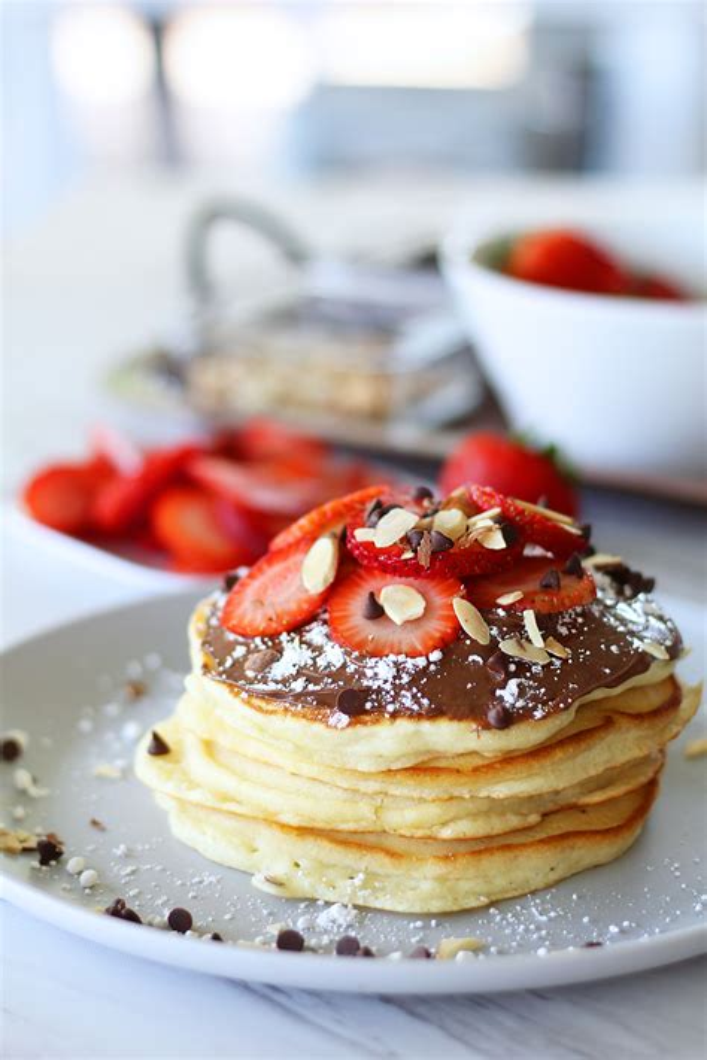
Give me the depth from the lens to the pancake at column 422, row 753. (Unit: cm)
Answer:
I'd say 43.8 cm.
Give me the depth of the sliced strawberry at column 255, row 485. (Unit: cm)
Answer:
I'd say 62.4 cm.
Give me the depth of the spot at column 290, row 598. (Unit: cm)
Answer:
I'd say 46.4 cm.
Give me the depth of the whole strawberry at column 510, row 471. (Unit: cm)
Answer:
I'd say 60.5 cm.
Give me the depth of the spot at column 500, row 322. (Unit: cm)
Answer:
I'd say 64.7 cm.
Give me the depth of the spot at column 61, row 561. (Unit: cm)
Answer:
I'd say 62.2 cm.
